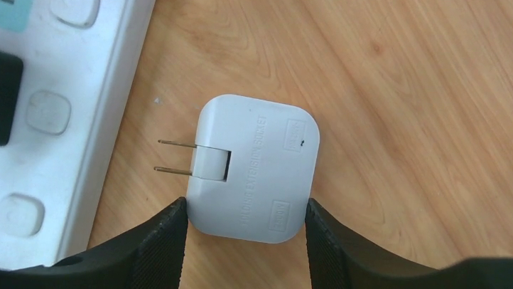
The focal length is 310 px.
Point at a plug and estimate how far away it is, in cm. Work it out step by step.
Position in the image: (256, 176)
Edge pixels: (221, 236), (247, 97)
Size in pixels = sqrt((247 - 221)^2 + (236 - 97)^2) = 141 px
True size: about 6.4 cm
Depth = focal length * true size / size in pixels = 310 * 6.4 / 141 = 14.1 cm
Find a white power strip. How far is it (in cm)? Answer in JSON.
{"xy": [53, 123], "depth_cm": 11.6}
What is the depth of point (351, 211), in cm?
16.5
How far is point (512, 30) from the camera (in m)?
0.163
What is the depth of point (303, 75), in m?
0.154
